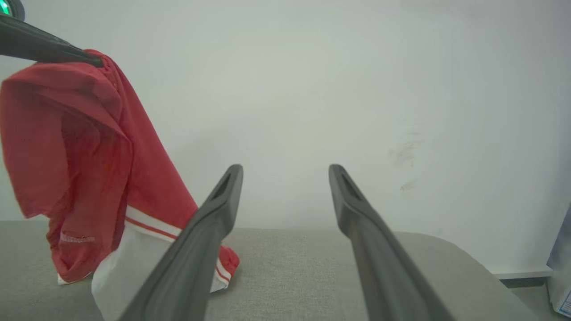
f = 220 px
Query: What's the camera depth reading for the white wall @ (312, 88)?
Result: 52.9 cm
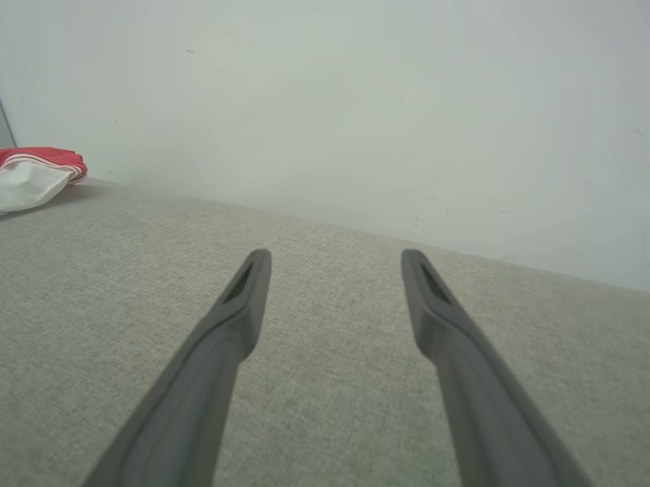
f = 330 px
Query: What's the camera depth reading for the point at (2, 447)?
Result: 11.9 cm
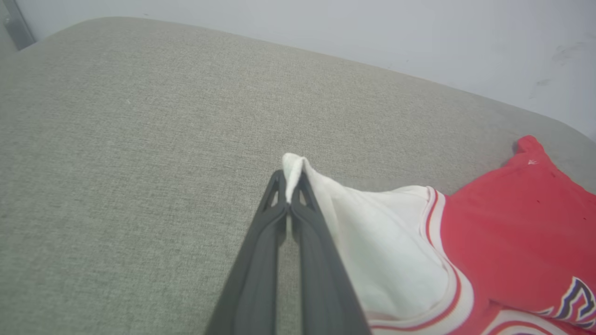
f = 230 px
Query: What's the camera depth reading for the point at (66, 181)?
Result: 16.0 cm
